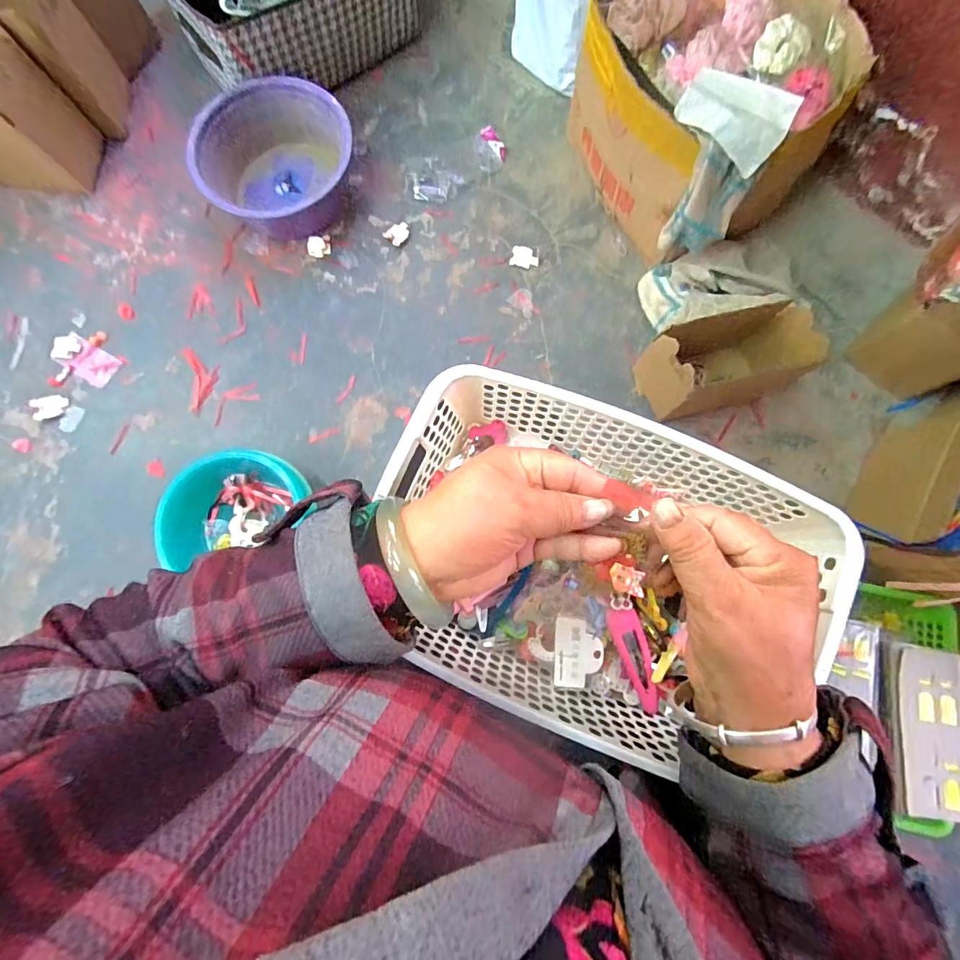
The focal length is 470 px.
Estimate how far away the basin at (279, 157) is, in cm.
88.7
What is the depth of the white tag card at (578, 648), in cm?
33.6
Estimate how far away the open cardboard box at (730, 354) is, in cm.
76.6
